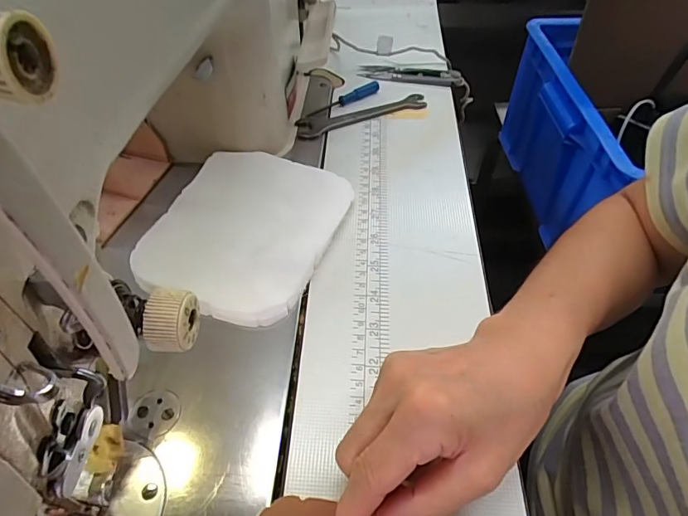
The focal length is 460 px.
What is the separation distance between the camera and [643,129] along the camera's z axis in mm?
631

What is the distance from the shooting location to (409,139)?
42.2cm

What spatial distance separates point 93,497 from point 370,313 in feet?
0.575

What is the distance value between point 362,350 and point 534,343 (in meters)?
0.099

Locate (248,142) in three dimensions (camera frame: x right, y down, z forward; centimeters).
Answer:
(-7.7, -9.3, 37.0)

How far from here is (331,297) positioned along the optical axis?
30.6cm

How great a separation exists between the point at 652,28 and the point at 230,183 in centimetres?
75.4

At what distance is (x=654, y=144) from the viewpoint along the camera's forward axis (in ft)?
1.014

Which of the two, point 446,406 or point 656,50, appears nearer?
point 446,406

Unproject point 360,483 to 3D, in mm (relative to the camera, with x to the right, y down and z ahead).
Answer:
(7, 93, 192)

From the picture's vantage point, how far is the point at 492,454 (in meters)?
0.196

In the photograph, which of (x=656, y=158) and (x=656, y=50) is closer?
(x=656, y=158)

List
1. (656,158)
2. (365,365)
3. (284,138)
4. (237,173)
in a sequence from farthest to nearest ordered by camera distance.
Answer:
(284,138)
(237,173)
(656,158)
(365,365)

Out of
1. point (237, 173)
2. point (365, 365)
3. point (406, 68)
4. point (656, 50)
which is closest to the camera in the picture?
point (365, 365)

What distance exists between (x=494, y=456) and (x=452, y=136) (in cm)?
30.2

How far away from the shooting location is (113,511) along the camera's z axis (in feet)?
0.728

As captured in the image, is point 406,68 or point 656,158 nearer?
point 656,158

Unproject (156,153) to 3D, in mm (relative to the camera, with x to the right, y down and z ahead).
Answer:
(-155, -86, 381)

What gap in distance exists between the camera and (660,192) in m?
0.295

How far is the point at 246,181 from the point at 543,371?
0.811 feet

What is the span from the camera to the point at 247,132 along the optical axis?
0.362m

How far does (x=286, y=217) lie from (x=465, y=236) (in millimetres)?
132

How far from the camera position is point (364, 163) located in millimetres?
393
